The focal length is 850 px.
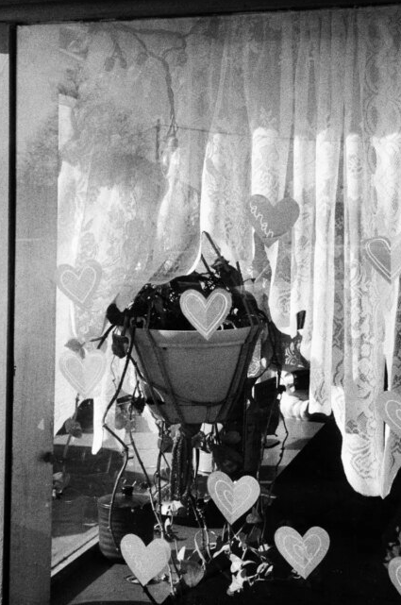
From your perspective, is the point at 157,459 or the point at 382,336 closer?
the point at 382,336

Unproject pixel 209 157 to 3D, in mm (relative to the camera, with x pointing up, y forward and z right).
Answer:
(409, 2393, 27)

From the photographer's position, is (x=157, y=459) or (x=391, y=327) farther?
(x=157, y=459)

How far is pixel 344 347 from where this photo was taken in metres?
2.28

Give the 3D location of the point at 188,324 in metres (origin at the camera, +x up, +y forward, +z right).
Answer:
(-0.06, 2.49, -0.04)

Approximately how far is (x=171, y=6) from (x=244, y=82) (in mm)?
286

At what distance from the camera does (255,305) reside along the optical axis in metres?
2.42

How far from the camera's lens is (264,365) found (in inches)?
98.5

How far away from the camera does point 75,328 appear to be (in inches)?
97.9

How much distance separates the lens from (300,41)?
2303 millimetres

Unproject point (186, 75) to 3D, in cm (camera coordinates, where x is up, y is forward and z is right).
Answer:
(64, 241, -4)

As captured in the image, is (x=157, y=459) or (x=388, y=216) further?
(x=157, y=459)

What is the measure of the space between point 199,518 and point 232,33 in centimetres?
142

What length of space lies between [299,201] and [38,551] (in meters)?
1.24

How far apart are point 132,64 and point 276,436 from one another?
1.16m

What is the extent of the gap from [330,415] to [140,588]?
30.6 inches

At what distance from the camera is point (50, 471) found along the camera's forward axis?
2.46m

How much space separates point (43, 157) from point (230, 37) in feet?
2.05

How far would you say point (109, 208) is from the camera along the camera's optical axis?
97.2 inches

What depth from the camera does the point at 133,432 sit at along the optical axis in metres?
2.63

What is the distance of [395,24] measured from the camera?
2.21 m
